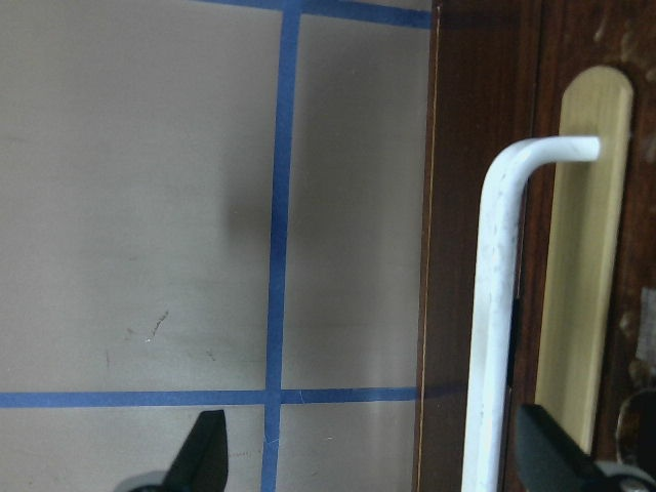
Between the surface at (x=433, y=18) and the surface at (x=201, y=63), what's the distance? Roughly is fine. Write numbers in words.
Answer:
One hundred thirty-eight millimetres
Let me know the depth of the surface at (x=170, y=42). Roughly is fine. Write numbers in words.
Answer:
Two hundred sixty-five millimetres
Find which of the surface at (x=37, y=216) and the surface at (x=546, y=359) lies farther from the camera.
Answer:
The surface at (x=37, y=216)
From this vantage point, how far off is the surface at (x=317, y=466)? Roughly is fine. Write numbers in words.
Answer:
Three hundred twenty-seven millimetres
